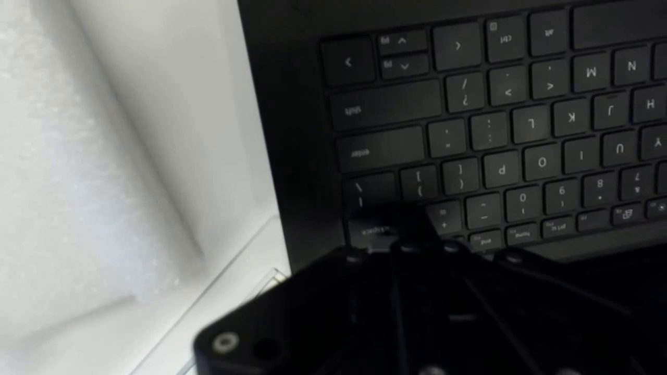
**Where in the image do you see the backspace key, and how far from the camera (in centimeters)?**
(365,233), 17.5 cm

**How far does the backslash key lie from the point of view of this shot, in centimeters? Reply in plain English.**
Close to 17.0 cm.

